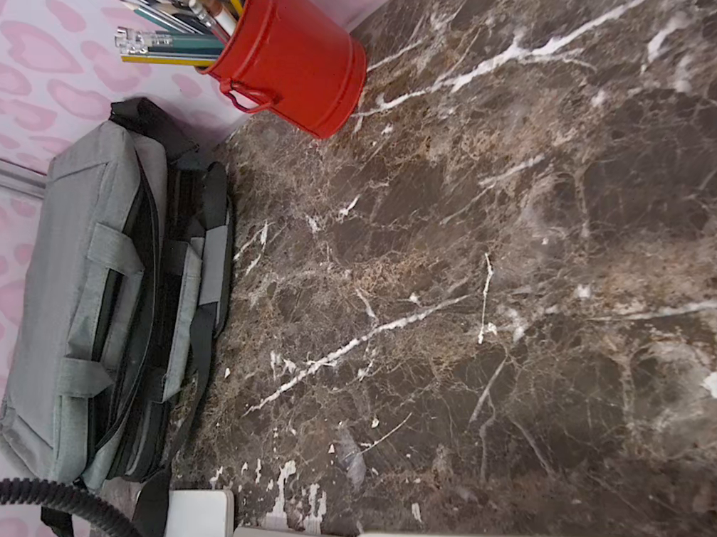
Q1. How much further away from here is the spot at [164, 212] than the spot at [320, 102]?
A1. roughly 15.8 cm

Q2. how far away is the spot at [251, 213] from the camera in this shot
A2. roughly 55.8 cm

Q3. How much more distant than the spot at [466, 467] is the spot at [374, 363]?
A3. roughly 8.1 cm

